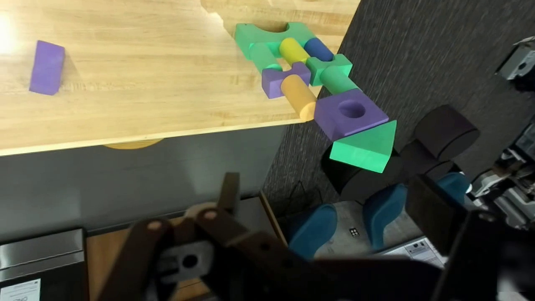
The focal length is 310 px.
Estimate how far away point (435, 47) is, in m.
2.509
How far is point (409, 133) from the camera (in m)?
3.366
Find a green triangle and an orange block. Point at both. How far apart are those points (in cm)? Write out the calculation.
Green triangle: pixel (363, 149), depth ~ 38.7 cm
Orange block: pixel (298, 93), depth ~ 47.0 cm
Difference in the image plane ~ 11.4 cm
Depth difference = 47.0 - 38.7 = 8.3 cm
Distance = sqrt(difference in the image plane**2 + depth difference**2) = sqrt(11.4**2 + 8.3**2) = 14.1 cm
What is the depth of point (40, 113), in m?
0.588
